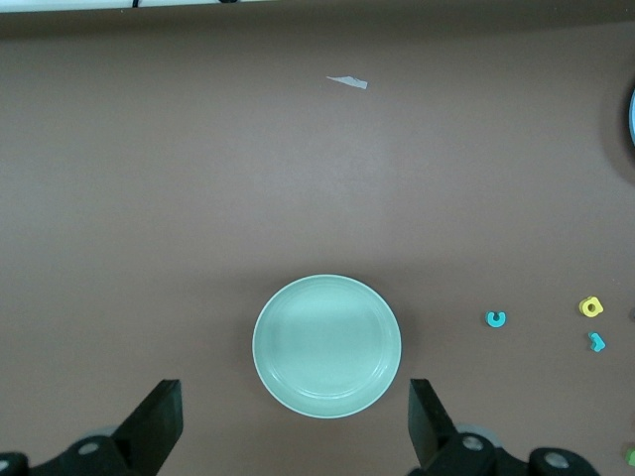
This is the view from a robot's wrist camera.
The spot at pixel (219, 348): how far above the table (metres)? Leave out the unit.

0.000

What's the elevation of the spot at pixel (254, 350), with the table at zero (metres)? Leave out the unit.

0.027

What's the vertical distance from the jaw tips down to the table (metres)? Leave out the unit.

0.363

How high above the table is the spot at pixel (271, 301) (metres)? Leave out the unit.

0.022

